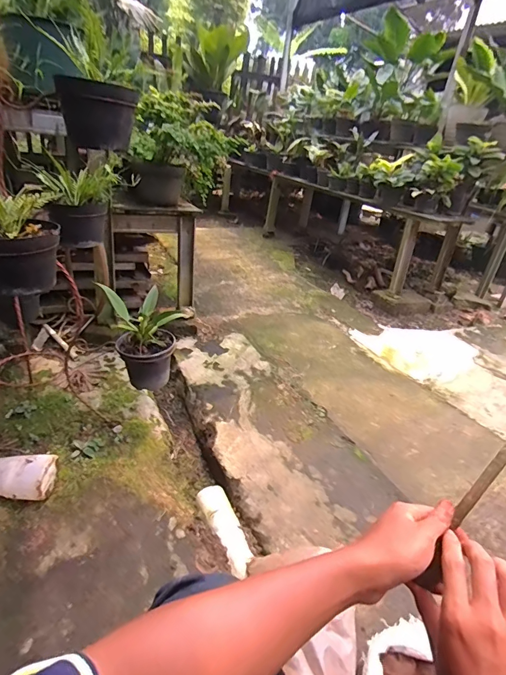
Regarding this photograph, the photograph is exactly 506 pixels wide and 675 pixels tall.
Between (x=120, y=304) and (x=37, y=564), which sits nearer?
(x=37, y=564)

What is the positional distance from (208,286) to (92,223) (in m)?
1.295

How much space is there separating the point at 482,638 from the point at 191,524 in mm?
783

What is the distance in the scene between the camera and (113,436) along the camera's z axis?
1191 mm

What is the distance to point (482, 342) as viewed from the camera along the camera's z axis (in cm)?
205.0

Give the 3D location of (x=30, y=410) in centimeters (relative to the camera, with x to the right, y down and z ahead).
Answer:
(-71.4, 23.3, 123.5)

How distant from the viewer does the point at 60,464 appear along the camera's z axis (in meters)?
1.077

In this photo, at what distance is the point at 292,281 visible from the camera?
8.870 ft

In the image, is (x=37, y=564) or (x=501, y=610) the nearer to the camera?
(x=501, y=610)

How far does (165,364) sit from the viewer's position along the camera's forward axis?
1104mm

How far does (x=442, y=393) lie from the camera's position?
5.280ft

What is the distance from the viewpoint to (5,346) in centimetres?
141.7

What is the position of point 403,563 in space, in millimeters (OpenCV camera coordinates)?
(141, 211, 360)

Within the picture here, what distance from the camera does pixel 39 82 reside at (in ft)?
3.820

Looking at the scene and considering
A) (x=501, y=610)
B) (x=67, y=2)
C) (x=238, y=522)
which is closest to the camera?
(x=501, y=610)

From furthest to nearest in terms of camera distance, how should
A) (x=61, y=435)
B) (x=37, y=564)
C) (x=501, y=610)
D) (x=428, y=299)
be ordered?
(x=428, y=299) > (x=61, y=435) > (x=37, y=564) > (x=501, y=610)

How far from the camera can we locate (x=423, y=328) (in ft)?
7.188

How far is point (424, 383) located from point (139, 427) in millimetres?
1194

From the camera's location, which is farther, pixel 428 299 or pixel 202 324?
pixel 428 299

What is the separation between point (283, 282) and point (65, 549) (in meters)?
2.086

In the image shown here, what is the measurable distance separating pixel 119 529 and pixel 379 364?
1.298 meters

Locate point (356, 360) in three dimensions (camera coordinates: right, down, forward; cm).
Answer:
(47.9, 10.6, 178.6)

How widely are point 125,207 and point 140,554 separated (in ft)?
4.260
